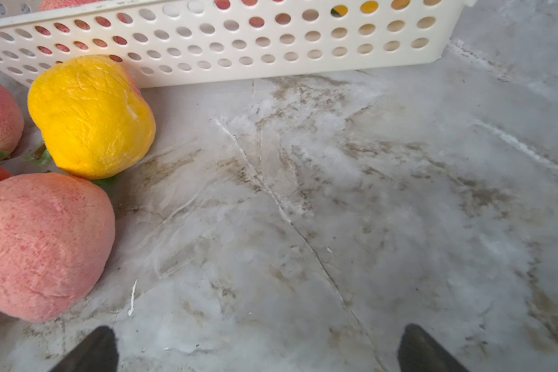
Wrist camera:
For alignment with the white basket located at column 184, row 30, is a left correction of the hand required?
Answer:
yes
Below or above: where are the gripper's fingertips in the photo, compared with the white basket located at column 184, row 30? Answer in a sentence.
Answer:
In the photo, the gripper's fingertips are below the white basket located at column 184, row 30.
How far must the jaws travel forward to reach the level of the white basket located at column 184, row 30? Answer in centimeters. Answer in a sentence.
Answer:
The white basket located at column 184, row 30 lies ahead of the gripper tips, along the gripper axis, by 12.8 cm.
